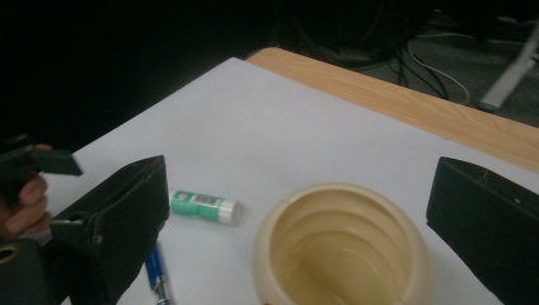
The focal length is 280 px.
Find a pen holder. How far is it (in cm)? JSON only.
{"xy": [364, 245], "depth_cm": 21.1}
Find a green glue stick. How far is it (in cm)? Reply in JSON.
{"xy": [216, 209], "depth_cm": 27.8}
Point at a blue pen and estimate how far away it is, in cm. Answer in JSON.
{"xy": [158, 281], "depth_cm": 25.2}
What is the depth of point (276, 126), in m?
0.38
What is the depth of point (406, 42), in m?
1.61
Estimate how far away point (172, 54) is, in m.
1.00
